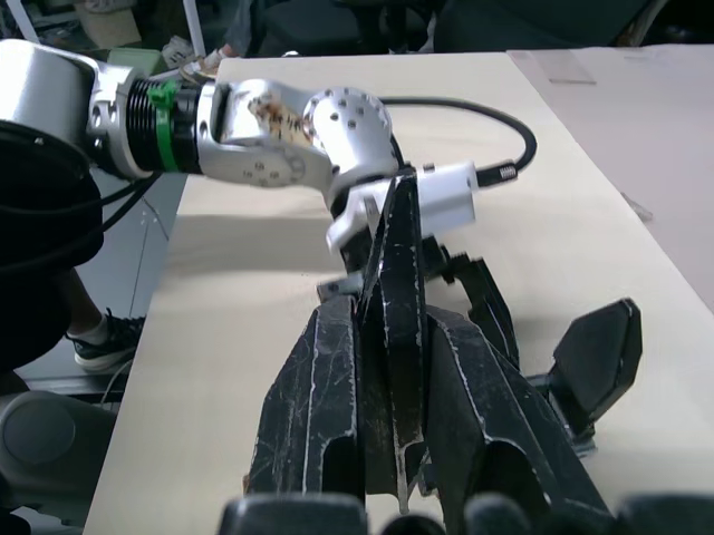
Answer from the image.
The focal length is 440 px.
Say how far the surface at (84, 435) is from the surface at (239, 208). Use cm. Answer: roughly 24.7 cm
Which one's further back, the surface at (624, 380) or the surface at (239, 208)? Answer: the surface at (239, 208)
The surface at (45, 465): more than 70 cm from the lens or not? Yes or no? Answer: no
In this picture, how far from the camera is the surface at (200, 290)? Use cm. Answer: roughly 30.5 cm
Verify: the surface at (150, 99) has smaller depth from the camera than the surface at (80, 450). Yes or no? Answer: yes
